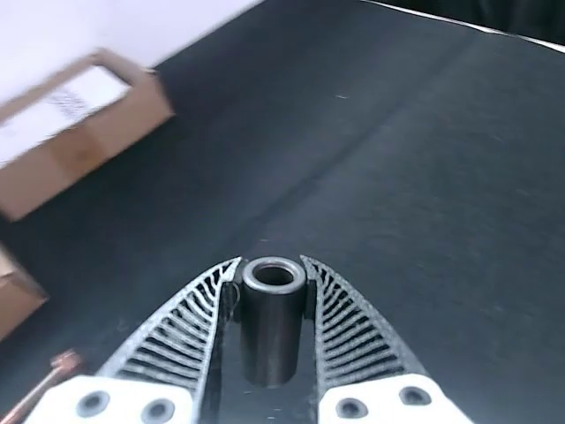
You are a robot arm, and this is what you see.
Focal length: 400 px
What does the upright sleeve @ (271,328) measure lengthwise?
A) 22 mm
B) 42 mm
B) 42 mm
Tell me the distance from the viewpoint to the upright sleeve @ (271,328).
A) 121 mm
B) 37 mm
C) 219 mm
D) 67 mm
A) 121 mm
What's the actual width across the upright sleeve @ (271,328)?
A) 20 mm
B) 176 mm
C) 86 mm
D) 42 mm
A) 20 mm
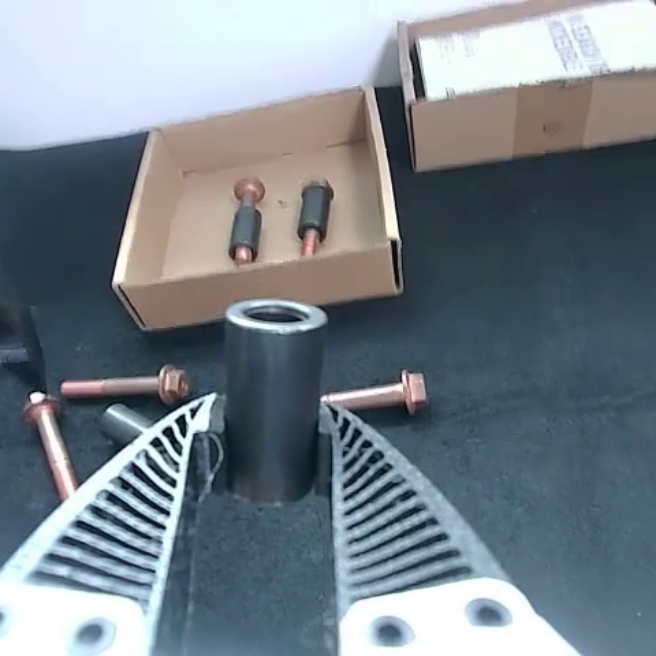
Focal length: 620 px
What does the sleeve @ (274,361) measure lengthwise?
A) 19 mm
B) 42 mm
B) 42 mm
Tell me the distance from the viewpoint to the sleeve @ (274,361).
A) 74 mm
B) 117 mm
B) 117 mm
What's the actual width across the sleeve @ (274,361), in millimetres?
18 mm
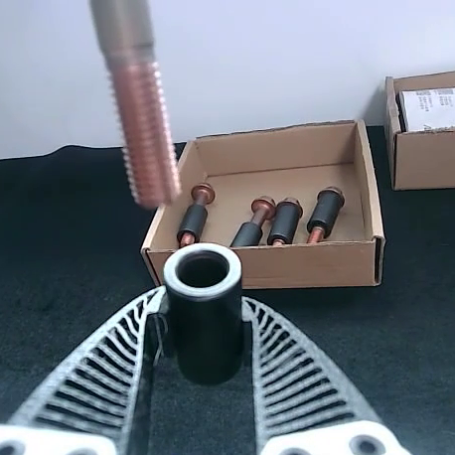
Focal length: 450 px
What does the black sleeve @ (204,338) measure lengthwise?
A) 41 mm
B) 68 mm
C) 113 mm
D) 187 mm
A) 41 mm
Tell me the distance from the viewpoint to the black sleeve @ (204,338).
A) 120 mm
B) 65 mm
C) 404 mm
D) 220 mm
A) 120 mm
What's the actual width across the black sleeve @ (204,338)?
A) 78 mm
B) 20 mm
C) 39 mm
B) 20 mm
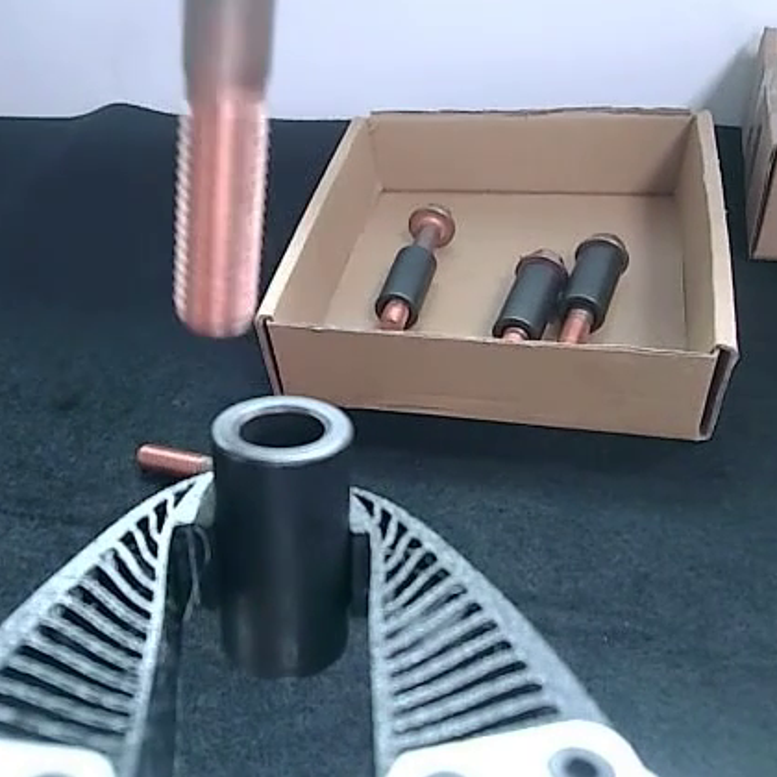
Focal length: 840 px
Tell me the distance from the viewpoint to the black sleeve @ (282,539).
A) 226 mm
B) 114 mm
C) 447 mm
B) 114 mm
